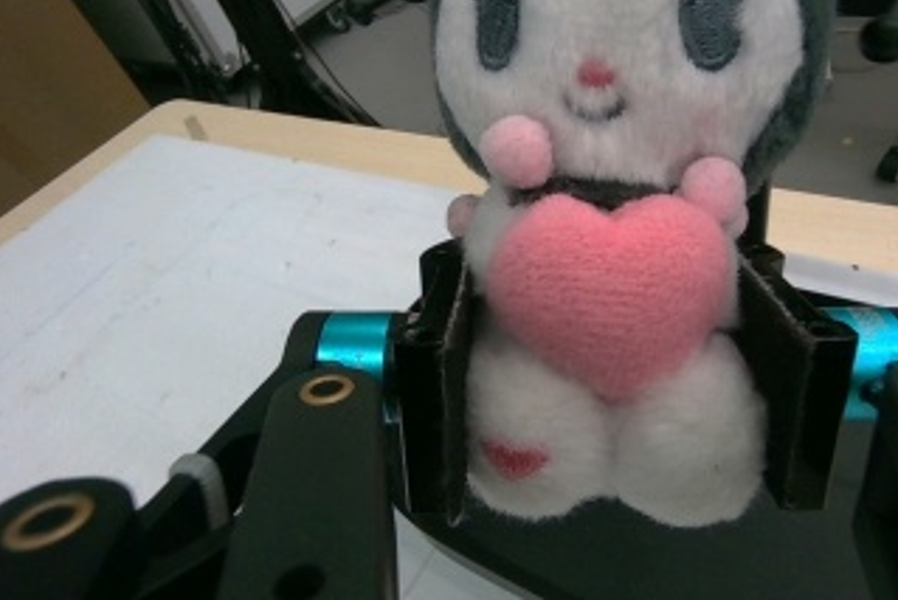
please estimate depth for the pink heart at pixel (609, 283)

7.4 centimetres.

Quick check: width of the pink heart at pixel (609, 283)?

2.8 centimetres.

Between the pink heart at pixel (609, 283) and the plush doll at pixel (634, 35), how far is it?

3.0 centimetres.

